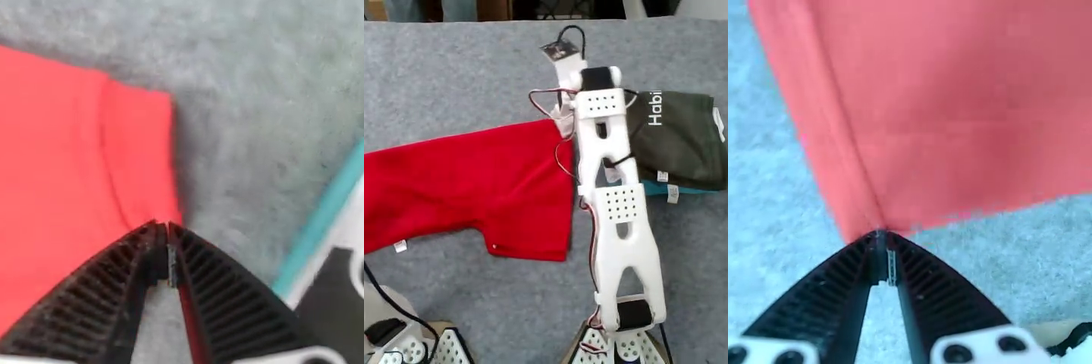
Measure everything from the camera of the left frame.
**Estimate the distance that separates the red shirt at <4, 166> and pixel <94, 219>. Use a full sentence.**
The distance from the red shirt at <4, 166> to pixel <94, 219> is 3.4 centimeters.

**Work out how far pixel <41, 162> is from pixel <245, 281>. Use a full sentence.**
distance from pixel <41, 162> to pixel <245, 281> is roughly 7.9 centimeters

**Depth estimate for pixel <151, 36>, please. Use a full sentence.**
Measured from the camera, pixel <151, 36> is 13.3 centimeters away.

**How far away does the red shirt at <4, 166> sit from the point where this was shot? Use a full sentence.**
The red shirt at <4, 166> has a depth from the camera of 14.1 centimeters.

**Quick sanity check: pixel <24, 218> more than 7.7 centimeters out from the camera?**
yes

